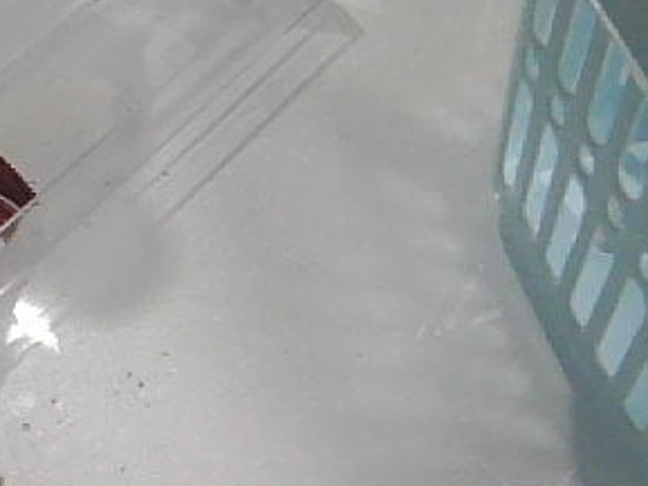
Q: Guess how far the point at (7, 310) is from the lens. (in millimeters)
A: The point at (7, 310) sits about 386 mm away.
Q: How far does the camera sit from the point at (350, 220)? (in millimeters)
A: Looks like 419 mm.
Q: Looking at this photo, what's the depth of the point at (393, 236)? (in millimeters)
A: I'd say 416 mm.
